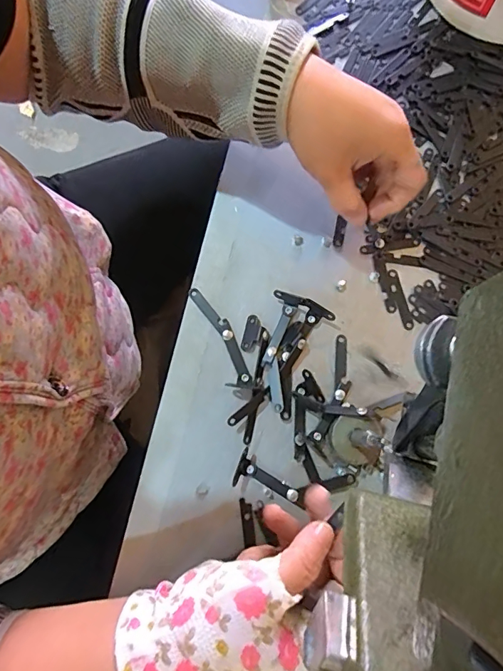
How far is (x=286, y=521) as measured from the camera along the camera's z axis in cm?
28.2

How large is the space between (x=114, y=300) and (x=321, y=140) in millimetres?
269

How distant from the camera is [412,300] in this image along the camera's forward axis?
374mm

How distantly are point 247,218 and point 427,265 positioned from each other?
158 millimetres

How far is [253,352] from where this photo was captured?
359 mm

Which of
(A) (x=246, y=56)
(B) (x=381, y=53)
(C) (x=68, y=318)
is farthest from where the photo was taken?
(B) (x=381, y=53)

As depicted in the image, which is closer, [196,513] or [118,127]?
[196,513]

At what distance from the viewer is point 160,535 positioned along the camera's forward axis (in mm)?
331

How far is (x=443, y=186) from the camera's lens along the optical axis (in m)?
0.39

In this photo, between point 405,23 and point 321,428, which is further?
point 405,23

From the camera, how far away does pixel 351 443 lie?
1.112 feet

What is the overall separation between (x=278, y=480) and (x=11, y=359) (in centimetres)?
20.3

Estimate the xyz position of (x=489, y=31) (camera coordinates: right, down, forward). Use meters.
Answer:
(0.220, -0.281, 0.414)

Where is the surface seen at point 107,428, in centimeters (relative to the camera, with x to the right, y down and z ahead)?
(-14.4, 9.3, 45.0)

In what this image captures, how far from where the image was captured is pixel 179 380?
35.2 centimetres

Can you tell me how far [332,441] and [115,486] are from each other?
0.31 m

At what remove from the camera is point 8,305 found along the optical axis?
10.01 inches

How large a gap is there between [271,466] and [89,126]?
1.14m

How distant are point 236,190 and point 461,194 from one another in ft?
0.65

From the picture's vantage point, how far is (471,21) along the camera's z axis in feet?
1.35

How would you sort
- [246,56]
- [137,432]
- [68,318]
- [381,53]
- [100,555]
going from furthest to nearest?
[137,432], [100,555], [381,53], [68,318], [246,56]

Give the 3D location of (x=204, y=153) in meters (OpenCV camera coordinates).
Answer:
(-0.060, -0.229, 0.564)
